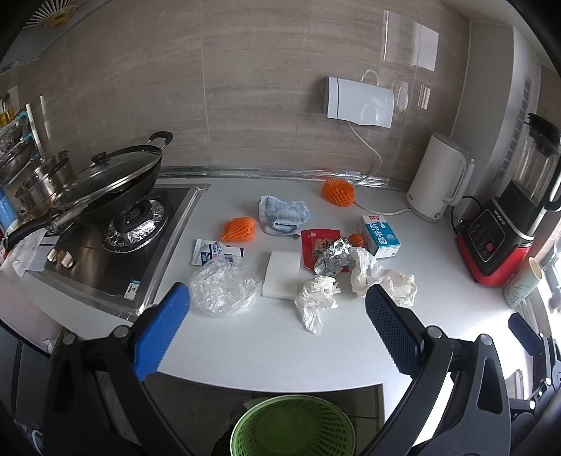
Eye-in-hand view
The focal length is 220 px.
depth reading for the spot at (316,269) ... 0.422 meters
the spot at (107,135) camera range ... 0.553 meters
extra depth of the spot at (418,135) over the spot at (149,298) ... 0.182 meters
depth reading for the spot at (461,227) ... 0.486 meters
